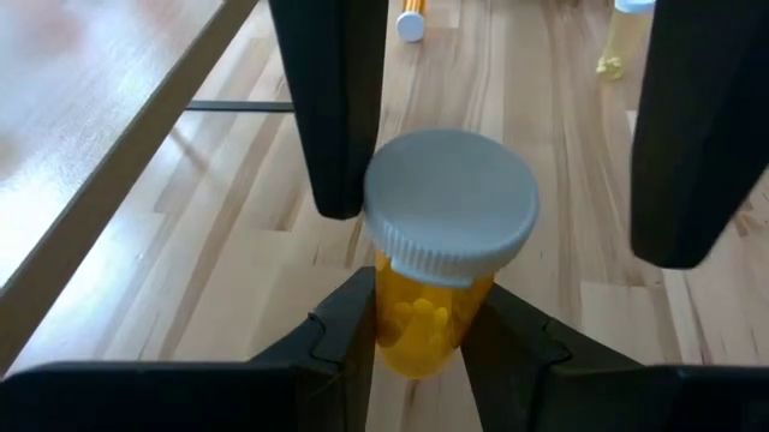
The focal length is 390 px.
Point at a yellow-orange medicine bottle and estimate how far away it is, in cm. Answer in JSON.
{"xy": [452, 198], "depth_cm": 6.3}
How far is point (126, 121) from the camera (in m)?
0.110
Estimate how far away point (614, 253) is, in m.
0.223
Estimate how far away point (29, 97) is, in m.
0.122
